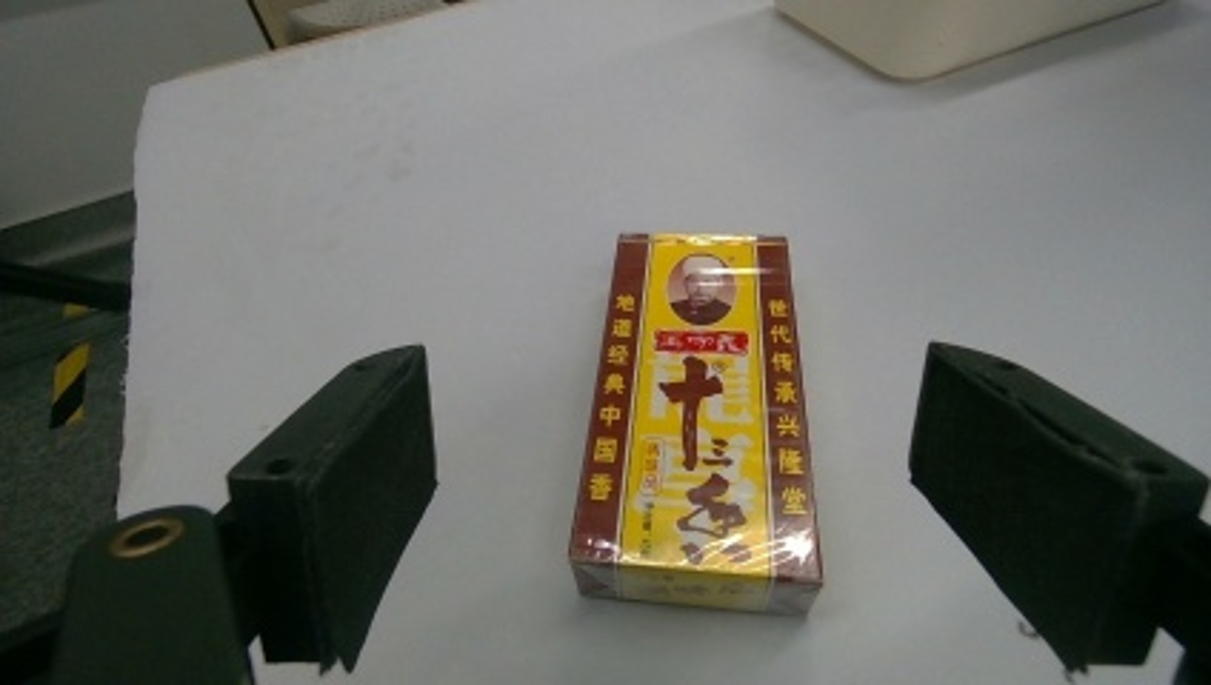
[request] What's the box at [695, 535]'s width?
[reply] 5.7 cm
